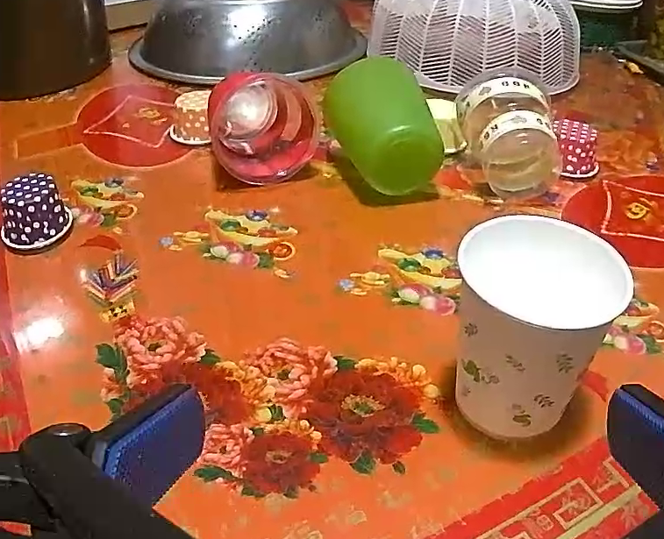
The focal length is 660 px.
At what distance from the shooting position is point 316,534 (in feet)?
0.812

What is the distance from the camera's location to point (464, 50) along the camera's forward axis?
0.563 m

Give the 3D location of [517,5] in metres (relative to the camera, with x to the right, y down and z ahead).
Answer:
(0.170, -0.247, 0.558)

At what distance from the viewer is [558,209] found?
44.0cm

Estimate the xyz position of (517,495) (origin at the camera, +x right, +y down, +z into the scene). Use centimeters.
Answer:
(7.7, 9.8, 26.1)

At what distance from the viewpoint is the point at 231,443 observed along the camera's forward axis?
28.2 centimetres

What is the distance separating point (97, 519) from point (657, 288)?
37.7cm

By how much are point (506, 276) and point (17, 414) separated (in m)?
0.234

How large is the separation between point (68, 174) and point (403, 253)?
25.9 cm

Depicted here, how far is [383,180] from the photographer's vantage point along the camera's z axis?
42.2cm

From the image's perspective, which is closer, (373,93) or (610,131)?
(373,93)

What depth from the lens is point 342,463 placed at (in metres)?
0.275

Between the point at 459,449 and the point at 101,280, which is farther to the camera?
the point at 101,280

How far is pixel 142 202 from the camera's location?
0.434m

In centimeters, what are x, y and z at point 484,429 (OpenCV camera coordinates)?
(6.7, 7.1, 27.9)

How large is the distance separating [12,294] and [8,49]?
1.063 feet

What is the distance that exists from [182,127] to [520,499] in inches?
14.49

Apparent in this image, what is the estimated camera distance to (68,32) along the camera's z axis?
0.575 meters

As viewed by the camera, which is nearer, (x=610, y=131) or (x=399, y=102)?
(x=399, y=102)

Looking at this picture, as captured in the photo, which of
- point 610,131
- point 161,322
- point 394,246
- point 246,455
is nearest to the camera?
point 246,455

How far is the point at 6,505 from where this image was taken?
9.0cm

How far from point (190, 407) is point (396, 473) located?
15.9 cm

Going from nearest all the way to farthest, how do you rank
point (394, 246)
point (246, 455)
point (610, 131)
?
1. point (246, 455)
2. point (394, 246)
3. point (610, 131)
